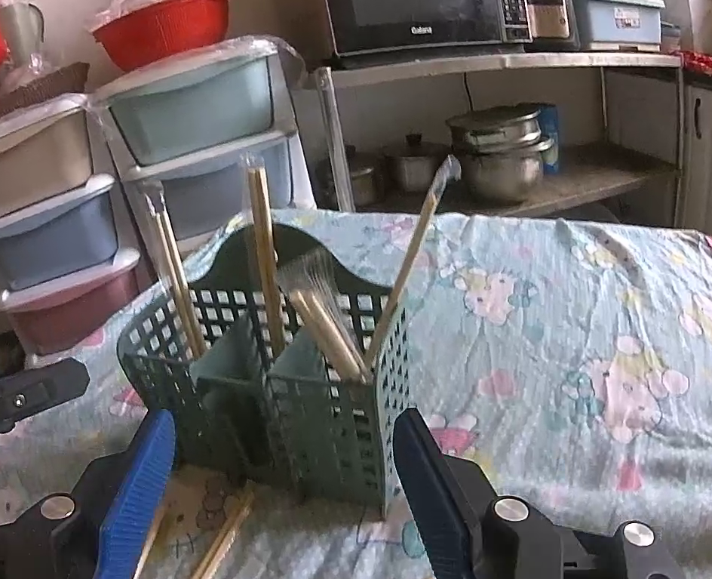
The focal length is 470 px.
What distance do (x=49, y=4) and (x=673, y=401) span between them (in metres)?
1.31

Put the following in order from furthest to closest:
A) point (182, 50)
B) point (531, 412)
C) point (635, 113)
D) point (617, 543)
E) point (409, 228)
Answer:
1. point (635, 113)
2. point (182, 50)
3. point (409, 228)
4. point (531, 412)
5. point (617, 543)

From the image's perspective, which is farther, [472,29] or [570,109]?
[570,109]

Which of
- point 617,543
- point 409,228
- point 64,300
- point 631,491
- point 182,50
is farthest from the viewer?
point 64,300

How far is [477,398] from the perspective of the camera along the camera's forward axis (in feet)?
1.11

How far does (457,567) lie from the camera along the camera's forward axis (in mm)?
72

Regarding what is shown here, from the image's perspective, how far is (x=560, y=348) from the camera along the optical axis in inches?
14.60

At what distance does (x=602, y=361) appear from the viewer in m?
0.35

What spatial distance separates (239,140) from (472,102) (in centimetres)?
77.3

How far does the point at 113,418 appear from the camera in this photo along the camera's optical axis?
36.3cm

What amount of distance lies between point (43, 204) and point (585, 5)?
1.32 metres

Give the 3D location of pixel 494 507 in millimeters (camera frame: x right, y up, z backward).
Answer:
(28, -41, -79)

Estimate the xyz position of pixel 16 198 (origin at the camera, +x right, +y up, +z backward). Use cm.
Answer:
(-62.7, 17.9, -68.6)

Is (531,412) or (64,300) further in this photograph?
(64,300)

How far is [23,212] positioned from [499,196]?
994 millimetres

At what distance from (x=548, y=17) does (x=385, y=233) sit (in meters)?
0.72

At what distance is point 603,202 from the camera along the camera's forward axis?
1245mm

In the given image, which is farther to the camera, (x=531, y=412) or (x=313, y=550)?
(x=531, y=412)

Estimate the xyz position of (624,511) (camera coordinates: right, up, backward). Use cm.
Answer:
(16.3, -12.5, -21.6)

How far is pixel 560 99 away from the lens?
1.36 m

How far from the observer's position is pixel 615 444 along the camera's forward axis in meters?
0.27

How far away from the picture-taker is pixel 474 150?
967 mm

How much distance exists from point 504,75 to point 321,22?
29.36 inches
